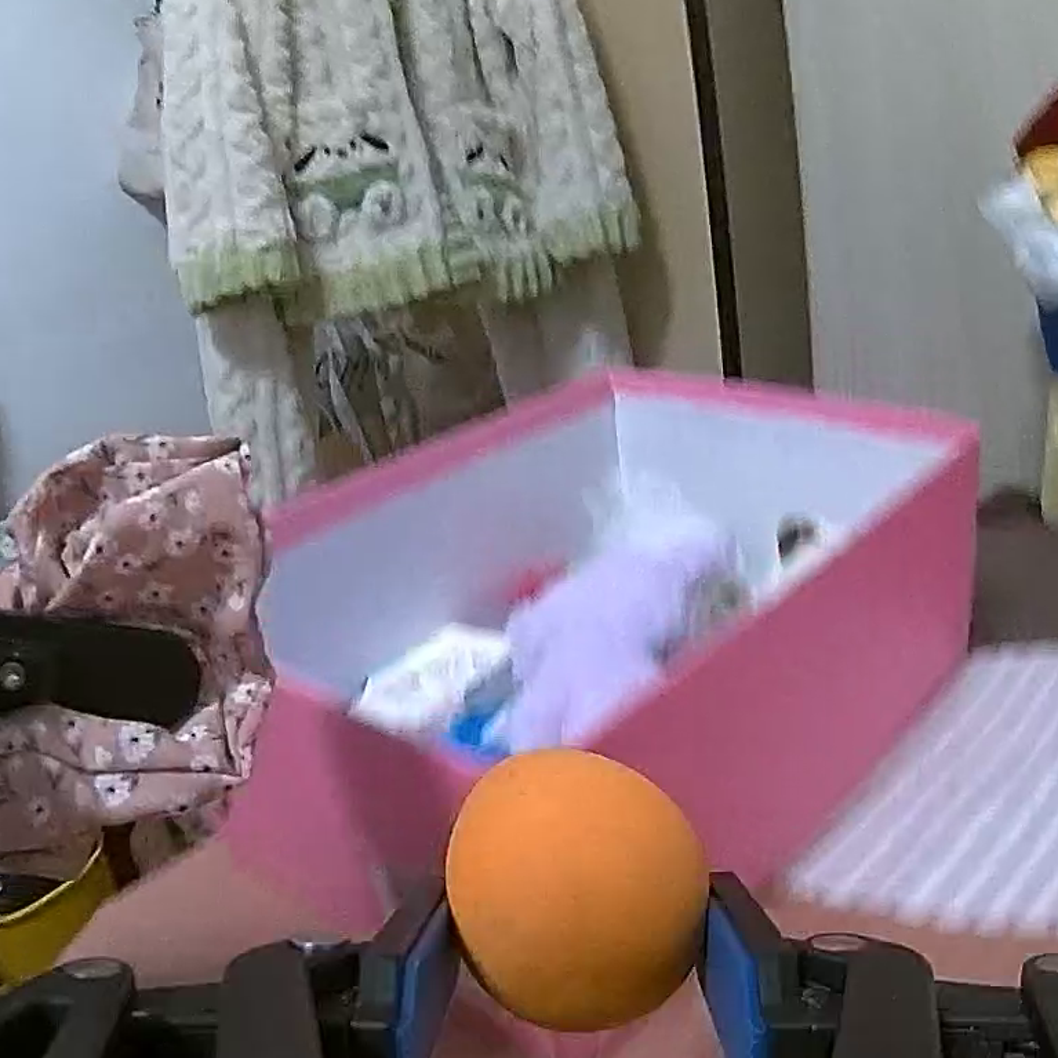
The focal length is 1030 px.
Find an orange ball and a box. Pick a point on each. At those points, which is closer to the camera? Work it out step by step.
Orange ball: pixel (571, 862), depth ≈ 12.3 cm
Box: pixel (778, 713), depth ≈ 31.0 cm
Compare the depths: 12.3 < 31.0
Answer: orange ball
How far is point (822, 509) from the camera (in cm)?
46.7
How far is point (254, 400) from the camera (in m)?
1.06
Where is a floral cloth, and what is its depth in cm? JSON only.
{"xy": [142, 526], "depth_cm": 17.9}
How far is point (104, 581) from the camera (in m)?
0.18
